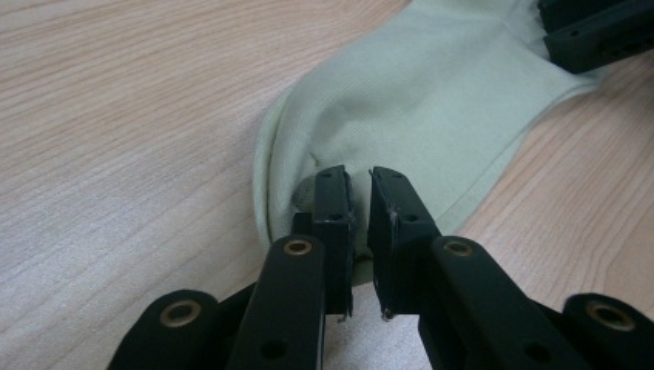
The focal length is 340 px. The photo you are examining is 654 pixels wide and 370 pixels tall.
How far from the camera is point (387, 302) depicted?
79 mm

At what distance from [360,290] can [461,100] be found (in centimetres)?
8.2

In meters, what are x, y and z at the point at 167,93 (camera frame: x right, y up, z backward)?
(-0.056, 0.033, -0.118)

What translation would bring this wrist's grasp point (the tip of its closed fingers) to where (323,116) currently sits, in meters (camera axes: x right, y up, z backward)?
(-0.011, 0.028, 0.015)

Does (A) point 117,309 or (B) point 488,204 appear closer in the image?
(A) point 117,309

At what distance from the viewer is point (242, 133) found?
0.118m

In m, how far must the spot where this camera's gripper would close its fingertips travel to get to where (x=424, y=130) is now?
0.036

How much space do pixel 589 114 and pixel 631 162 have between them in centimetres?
2.8

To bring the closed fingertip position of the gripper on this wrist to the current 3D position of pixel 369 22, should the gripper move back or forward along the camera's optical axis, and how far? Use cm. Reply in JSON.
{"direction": "forward", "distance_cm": 3.7}

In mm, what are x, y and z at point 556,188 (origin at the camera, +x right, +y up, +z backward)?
(96, -1, -139)

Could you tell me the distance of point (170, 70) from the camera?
121 mm

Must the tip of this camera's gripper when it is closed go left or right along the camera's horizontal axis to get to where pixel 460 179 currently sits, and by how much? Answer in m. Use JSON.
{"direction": "right", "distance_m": 0.036}

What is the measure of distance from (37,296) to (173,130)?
6.0cm

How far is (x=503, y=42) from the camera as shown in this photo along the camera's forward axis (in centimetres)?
14.9

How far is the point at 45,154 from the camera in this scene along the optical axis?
4.02 inches

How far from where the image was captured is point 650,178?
0.153 meters

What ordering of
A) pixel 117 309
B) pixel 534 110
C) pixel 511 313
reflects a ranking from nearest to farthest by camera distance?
pixel 511 313
pixel 117 309
pixel 534 110

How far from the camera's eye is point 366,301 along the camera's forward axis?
4.01 inches

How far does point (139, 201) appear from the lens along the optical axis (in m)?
0.103

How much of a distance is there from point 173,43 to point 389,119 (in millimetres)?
86

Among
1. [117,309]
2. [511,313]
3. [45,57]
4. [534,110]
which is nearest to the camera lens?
[511,313]

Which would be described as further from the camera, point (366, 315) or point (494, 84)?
point (494, 84)

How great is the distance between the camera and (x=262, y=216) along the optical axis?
0.319 feet

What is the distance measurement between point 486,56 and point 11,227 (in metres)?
0.177

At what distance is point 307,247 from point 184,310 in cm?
2.5

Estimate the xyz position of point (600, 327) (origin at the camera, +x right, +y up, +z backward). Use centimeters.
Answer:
(4.4, -2.3, -5.3)

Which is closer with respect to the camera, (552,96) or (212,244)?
(212,244)
